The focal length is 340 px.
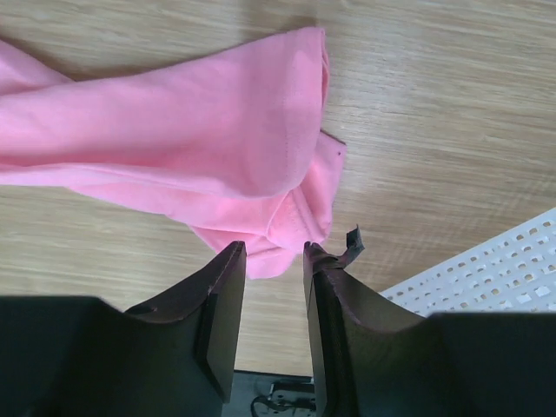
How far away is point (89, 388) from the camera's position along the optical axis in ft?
0.116

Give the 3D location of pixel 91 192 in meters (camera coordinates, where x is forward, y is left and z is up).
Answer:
(0.227, 0.126, 0.011)

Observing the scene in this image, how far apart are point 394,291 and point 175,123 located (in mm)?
230

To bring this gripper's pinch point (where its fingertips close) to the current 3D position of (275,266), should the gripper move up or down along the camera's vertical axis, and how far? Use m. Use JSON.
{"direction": "down", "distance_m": 0.028}

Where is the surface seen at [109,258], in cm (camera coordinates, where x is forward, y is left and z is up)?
(29.2, 14.7, -4.3)

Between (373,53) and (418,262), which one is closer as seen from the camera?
(373,53)

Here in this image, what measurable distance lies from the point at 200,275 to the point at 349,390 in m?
0.053

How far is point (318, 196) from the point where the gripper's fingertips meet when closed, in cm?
9.3

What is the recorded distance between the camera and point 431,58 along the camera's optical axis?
0.197 m

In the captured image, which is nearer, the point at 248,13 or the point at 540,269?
the point at 248,13

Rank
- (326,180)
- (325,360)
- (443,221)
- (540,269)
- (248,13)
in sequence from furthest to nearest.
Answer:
(540,269), (443,221), (326,180), (248,13), (325,360)

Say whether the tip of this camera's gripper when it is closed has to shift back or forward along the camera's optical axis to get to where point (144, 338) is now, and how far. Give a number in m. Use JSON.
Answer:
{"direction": "back", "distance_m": 0.103}

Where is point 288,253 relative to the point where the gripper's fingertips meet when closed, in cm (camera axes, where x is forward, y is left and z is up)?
(10.9, -1.0, -1.6)

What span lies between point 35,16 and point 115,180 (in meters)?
0.099

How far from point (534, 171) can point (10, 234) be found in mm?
407

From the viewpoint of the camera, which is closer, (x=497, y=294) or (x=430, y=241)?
(x=430, y=241)

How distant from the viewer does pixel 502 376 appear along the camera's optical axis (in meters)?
0.030

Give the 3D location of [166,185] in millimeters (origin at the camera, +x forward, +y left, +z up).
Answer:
(216, 72, 14)

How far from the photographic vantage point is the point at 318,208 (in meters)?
0.237

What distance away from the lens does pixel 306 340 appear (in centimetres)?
35.4

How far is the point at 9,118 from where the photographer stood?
0.194m

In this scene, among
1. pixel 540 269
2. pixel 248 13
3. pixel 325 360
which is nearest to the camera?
pixel 325 360

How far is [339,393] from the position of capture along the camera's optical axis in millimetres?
72

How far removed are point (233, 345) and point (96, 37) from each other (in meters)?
0.187

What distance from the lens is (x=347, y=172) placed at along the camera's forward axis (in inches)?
9.45

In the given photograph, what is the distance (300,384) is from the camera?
40.0 centimetres

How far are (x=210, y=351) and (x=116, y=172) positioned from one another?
0.163 m
